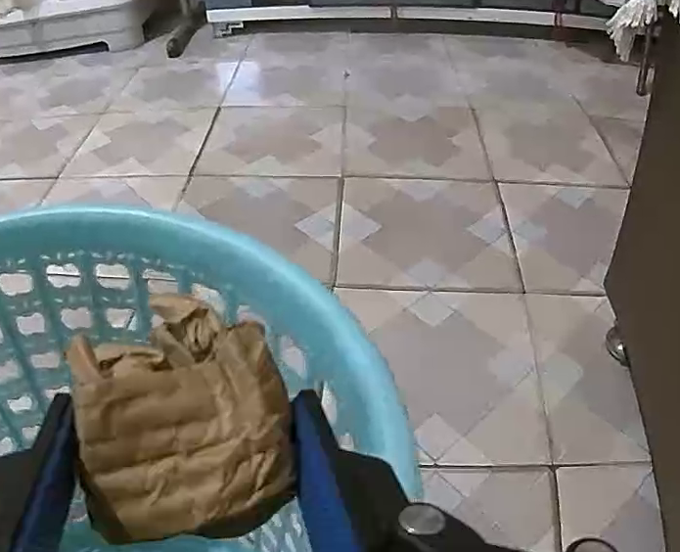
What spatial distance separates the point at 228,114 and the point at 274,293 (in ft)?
4.136

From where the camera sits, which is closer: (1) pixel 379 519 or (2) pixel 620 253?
(1) pixel 379 519

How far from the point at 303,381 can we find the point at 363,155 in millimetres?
1059

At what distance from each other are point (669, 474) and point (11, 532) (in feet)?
2.393

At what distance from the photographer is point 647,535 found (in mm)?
623

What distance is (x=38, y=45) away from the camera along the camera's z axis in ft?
5.614

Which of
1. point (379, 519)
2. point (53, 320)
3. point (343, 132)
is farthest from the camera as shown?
point (343, 132)

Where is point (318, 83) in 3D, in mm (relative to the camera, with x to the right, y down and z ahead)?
(-42, -488, 1493)

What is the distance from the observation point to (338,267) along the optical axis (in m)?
0.976

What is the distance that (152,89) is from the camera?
1.516 metres

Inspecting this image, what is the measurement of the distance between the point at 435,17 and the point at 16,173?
4.209 ft

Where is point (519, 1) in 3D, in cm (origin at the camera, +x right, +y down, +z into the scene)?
(60.4, -82.6, 169.9)

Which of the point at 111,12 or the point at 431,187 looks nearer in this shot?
the point at 431,187

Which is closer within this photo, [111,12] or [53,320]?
[53,320]

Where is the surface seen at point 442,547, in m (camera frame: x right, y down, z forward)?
(0.016, 0.036, 0.076)

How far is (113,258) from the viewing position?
9.52 inches

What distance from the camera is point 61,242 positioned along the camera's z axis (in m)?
0.237

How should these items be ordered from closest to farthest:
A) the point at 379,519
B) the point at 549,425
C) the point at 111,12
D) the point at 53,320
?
the point at 379,519 < the point at 53,320 < the point at 549,425 < the point at 111,12

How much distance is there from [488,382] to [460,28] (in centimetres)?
132.1

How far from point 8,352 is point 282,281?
5.99 inches

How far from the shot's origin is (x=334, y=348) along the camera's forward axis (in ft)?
0.616

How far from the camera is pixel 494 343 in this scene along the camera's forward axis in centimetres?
85.5

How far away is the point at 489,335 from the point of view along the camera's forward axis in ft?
2.847
